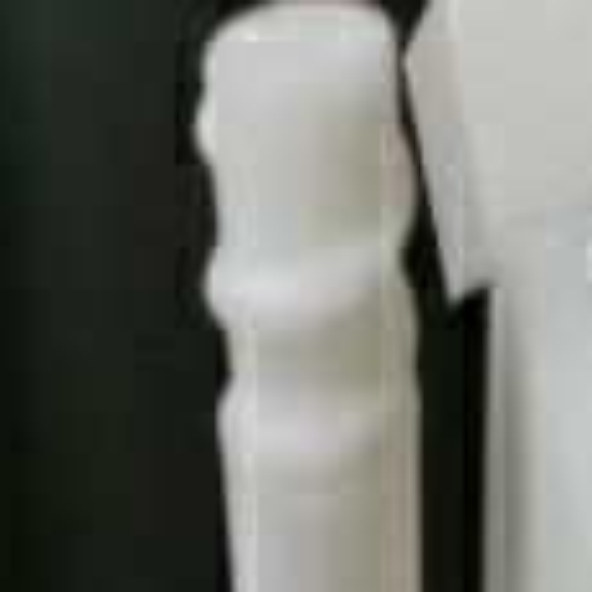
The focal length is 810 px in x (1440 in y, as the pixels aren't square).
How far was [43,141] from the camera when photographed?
165mm

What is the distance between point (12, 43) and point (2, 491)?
50 millimetres

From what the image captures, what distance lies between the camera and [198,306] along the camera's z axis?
0.165 meters

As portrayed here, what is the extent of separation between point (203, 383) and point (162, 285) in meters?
0.014

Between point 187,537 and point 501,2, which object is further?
point 187,537

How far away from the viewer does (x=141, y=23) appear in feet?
0.549

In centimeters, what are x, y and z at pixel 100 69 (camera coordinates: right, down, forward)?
(-3.9, -2.6, 16.6)

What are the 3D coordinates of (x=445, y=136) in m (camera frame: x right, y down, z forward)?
(0.028, -0.017, 0.151)

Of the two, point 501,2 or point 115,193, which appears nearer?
point 501,2

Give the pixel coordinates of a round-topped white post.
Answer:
(316, 362)

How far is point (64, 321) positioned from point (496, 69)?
87 mm

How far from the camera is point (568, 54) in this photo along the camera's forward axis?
0.142m

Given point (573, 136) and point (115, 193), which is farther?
point (115, 193)

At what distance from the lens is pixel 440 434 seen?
0.168 m

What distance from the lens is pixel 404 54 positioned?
0.171 meters

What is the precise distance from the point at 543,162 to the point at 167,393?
0.076 m

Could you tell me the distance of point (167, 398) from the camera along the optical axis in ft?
0.537

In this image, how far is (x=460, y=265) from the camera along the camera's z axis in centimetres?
15.7
